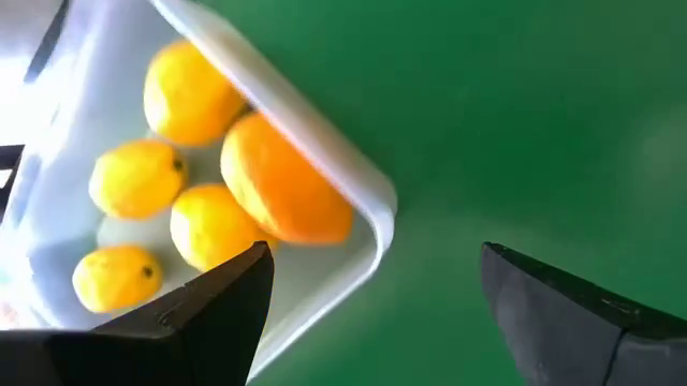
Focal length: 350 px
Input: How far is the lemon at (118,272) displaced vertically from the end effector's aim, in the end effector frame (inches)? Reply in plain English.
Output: For the arm to point straight at the lemon at (118,272), its up/down shift in the gripper's own frame is 2.9 in down.
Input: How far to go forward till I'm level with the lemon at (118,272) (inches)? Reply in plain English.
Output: The remaining forward travel before the fingers are even with the lemon at (118,272) is 4.1 in.
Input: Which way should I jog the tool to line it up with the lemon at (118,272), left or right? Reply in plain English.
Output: Relative to my fingers, the lemon at (118,272) is on my left.
